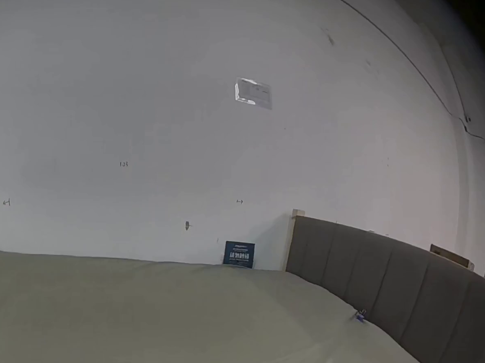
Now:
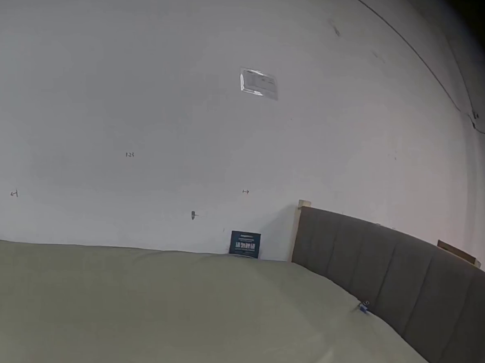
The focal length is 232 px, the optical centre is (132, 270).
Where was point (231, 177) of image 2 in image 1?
[225, 187]
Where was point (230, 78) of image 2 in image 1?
[225, 88]
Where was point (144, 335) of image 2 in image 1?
[141, 348]
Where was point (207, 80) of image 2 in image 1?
[202, 89]
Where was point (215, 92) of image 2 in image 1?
[210, 102]
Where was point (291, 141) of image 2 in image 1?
[285, 151]
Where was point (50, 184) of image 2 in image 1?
[43, 193]
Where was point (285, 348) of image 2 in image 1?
[284, 359]
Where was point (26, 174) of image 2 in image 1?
[19, 183]
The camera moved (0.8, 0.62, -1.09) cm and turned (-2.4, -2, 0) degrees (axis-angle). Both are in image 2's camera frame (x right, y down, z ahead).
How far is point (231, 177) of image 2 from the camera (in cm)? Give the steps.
In image 1: (225, 187)
Lens distortion: too large to triangulate
Depth by eye ≈ 104.7 cm
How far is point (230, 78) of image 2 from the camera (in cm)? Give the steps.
In image 1: (225, 88)
Lens distortion: too large to triangulate
Depth by eye ≈ 86.1 cm
